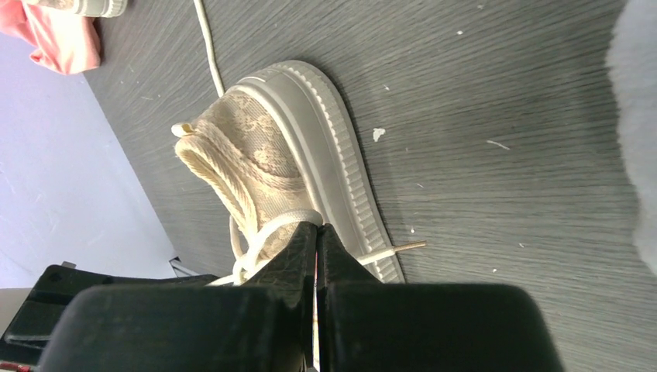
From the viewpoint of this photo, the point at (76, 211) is 62.3 centimetres away.
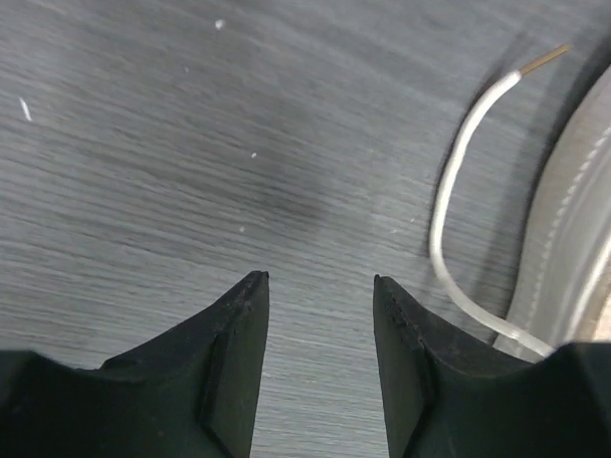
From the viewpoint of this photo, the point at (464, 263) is 19.9 centimetres away.
